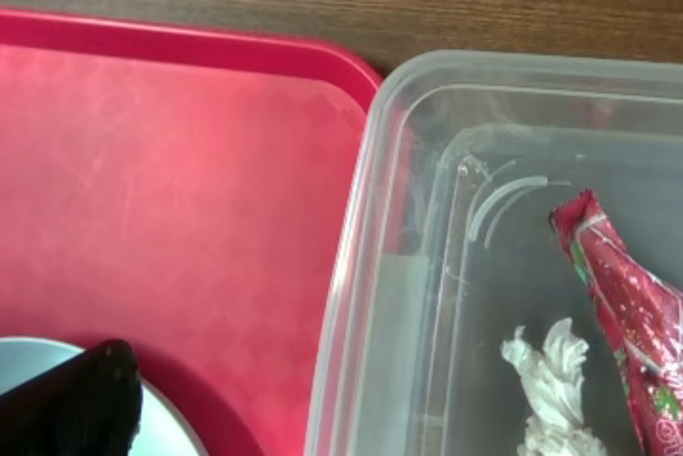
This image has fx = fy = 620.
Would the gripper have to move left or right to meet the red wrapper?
right

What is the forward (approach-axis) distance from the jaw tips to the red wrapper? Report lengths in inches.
3.7 in

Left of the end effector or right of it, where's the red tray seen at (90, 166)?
left

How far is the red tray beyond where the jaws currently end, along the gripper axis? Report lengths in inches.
6.8 in

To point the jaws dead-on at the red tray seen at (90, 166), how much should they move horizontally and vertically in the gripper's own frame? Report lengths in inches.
left: 6.1 in, down: 2.0 in

